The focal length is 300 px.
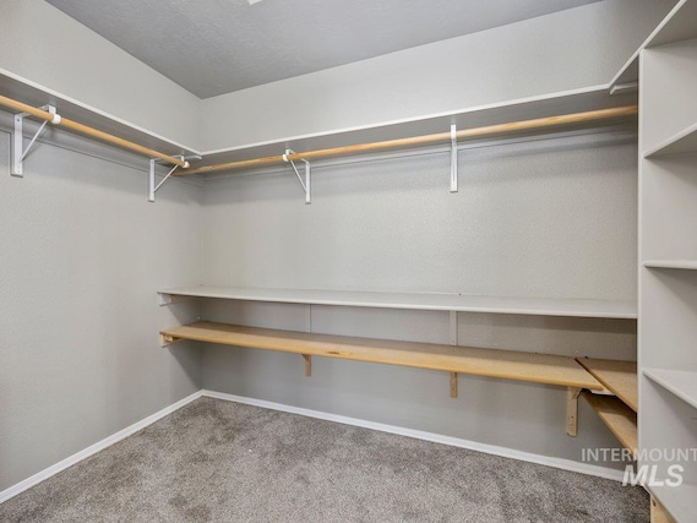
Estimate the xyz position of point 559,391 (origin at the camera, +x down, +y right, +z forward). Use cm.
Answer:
(72, 117, 171)

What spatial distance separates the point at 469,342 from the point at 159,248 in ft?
7.37

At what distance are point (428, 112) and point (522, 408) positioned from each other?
187 cm

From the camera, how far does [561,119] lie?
1431mm

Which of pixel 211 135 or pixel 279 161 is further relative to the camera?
pixel 211 135

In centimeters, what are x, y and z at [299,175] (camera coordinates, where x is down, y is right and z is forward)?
(-63, -36, 218)

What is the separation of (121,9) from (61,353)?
1889mm

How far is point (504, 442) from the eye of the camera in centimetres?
180

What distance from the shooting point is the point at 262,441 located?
6.23 ft

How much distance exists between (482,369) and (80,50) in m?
2.83

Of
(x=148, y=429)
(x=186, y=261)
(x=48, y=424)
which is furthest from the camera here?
(x=186, y=261)

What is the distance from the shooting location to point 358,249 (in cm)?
209

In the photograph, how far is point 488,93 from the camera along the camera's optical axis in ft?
5.87

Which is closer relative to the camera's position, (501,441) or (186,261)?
(501,441)

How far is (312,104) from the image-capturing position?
2180 millimetres

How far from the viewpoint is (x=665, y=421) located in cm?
105

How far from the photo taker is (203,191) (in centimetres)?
256

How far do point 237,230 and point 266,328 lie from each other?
84 centimetres

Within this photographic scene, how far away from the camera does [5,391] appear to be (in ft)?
4.60

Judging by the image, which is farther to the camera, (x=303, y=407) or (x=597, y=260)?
(x=303, y=407)

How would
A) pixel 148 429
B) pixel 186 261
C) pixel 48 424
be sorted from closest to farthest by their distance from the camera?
pixel 48 424, pixel 148 429, pixel 186 261

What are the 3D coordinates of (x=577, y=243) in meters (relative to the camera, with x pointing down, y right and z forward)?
(-0.10, 1.25, 1.68)

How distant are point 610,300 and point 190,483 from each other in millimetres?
2398
